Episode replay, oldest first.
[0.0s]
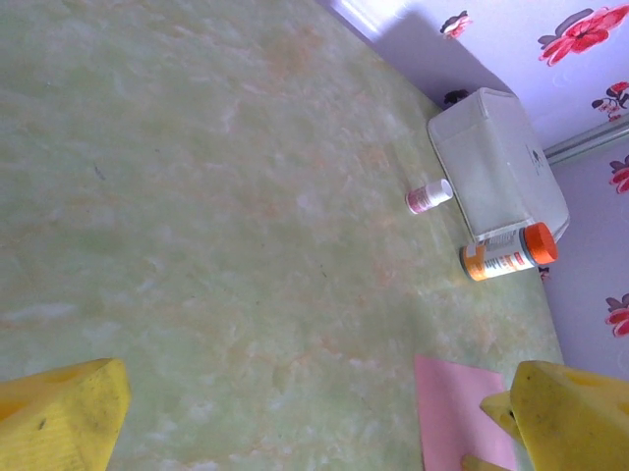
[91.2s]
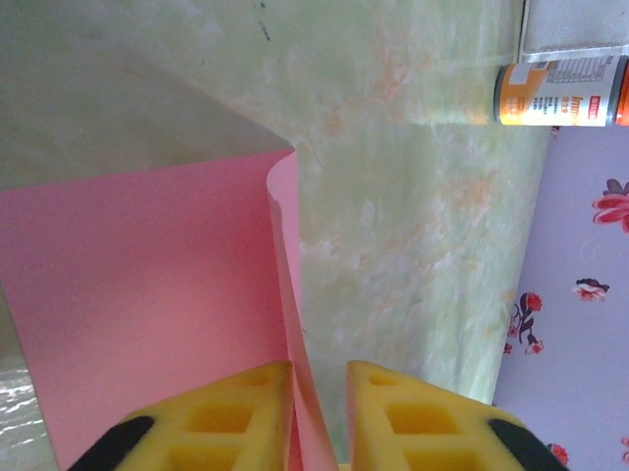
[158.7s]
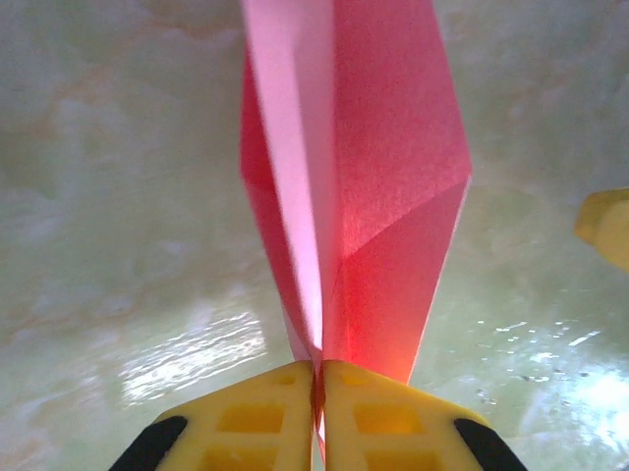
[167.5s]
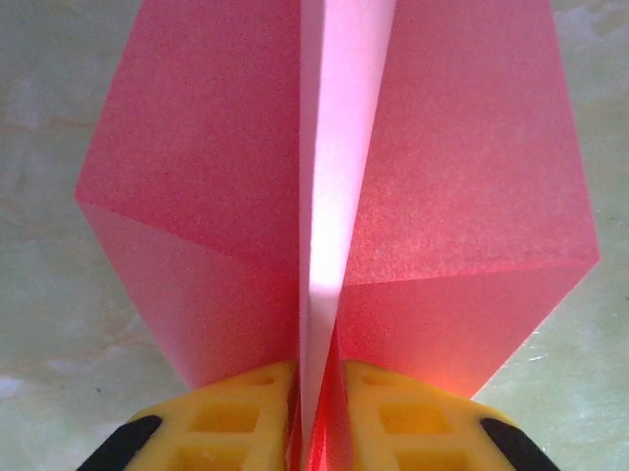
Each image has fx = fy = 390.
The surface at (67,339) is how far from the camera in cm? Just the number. 10.2
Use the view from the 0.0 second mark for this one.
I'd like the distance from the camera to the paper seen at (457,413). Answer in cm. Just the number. 41.8
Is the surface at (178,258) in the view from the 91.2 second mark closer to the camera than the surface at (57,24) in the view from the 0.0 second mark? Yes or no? yes
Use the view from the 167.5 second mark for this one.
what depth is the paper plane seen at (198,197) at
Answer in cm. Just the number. 8.6
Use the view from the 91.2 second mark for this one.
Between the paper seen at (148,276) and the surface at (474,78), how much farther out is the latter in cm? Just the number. 18.2
